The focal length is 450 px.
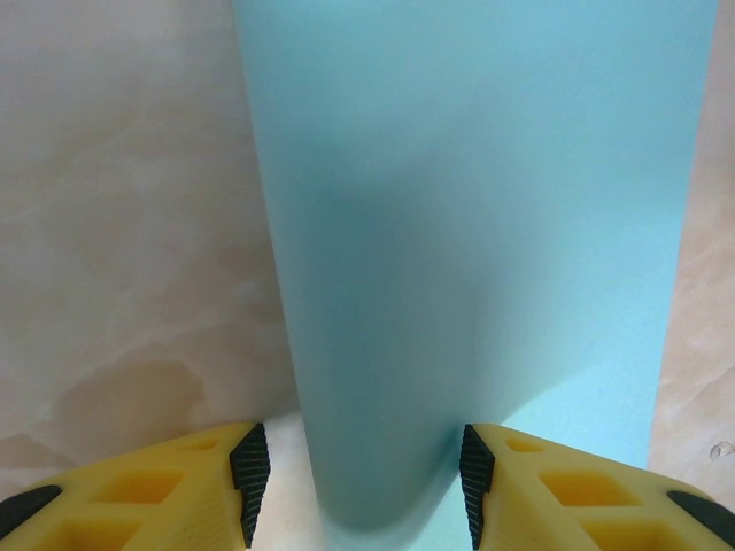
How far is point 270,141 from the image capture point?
0.243ft

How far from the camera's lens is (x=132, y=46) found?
6.5cm

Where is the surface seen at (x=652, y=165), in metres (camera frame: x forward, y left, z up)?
(0.093, -0.061, 0.024)

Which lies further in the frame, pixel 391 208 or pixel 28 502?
pixel 391 208

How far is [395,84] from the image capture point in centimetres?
7.5

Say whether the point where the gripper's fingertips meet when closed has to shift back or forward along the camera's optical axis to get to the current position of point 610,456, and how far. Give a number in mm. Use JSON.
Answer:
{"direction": "forward", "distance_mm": 26}

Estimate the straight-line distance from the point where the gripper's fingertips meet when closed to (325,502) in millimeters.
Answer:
20

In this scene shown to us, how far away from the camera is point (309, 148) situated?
75mm

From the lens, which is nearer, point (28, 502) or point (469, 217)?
point (28, 502)

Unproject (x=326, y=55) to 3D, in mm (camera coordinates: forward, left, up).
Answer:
(72, 5, 36)

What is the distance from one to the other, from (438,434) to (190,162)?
75 mm

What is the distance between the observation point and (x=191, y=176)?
7.3 centimetres

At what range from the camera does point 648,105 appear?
0.088 meters

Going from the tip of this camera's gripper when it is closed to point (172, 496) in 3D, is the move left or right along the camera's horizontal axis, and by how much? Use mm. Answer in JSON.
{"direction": "left", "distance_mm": 27}

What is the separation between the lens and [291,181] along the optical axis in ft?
0.250

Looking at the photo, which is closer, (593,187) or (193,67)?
(193,67)

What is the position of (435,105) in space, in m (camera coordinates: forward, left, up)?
(0.078, -0.013, 0.030)

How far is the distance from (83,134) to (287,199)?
3.2 cm

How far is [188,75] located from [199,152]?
0.011 m

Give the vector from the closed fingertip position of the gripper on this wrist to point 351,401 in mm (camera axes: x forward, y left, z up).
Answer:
(-2, 2, 9)

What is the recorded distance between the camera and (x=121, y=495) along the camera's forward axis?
70 mm

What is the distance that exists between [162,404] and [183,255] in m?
0.030

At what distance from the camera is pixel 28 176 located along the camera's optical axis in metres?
0.068

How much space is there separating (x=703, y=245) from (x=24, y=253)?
137mm
